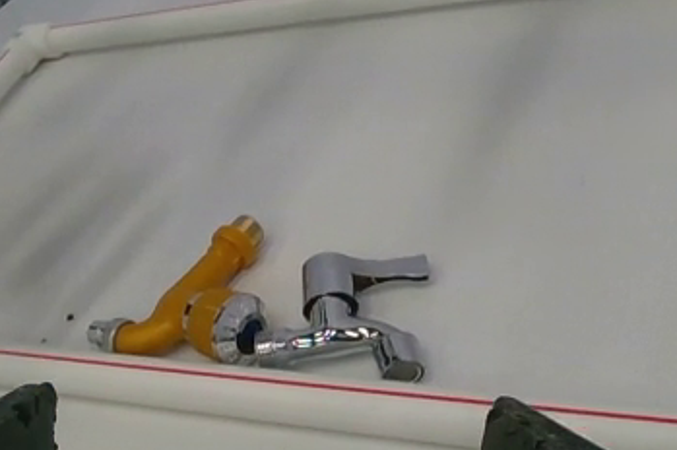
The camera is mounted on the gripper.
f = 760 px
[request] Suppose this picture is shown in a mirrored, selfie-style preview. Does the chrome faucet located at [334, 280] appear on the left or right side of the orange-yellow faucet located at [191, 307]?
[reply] left
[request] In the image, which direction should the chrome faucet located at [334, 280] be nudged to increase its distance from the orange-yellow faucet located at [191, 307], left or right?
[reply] right
